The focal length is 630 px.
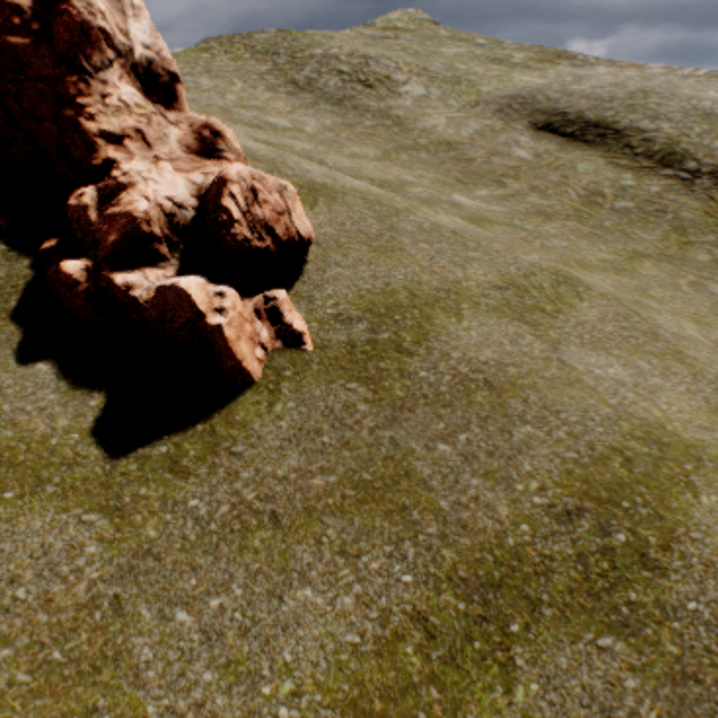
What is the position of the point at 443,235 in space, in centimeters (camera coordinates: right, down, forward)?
(135, -211, 1061)

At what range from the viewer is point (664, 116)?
26854mm

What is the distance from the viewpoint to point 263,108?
25.9 meters

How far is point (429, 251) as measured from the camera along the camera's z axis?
32.5 ft

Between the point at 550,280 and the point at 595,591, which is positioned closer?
the point at 595,591

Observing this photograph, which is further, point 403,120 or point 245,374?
point 403,120

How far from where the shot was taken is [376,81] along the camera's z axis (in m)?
31.1

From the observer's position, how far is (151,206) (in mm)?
7168

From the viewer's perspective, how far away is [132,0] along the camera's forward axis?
9.68 meters

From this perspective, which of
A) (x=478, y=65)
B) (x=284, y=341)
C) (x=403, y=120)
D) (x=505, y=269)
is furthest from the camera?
(x=478, y=65)

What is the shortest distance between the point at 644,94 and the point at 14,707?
103ft

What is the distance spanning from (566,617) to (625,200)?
65.9 feet

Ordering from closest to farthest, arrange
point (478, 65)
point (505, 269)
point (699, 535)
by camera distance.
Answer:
1. point (699, 535)
2. point (505, 269)
3. point (478, 65)

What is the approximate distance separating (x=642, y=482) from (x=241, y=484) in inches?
157

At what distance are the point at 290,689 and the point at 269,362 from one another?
3.27 metres

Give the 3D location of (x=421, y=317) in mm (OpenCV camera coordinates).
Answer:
(748, -558, 8090)

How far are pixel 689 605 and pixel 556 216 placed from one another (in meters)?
17.2

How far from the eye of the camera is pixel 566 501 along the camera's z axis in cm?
639

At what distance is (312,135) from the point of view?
23591 mm

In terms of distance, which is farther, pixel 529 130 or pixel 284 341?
pixel 529 130

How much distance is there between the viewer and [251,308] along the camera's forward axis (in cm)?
719

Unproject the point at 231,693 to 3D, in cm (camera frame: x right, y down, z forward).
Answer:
(-95, 238, 466)

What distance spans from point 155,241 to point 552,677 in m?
5.68
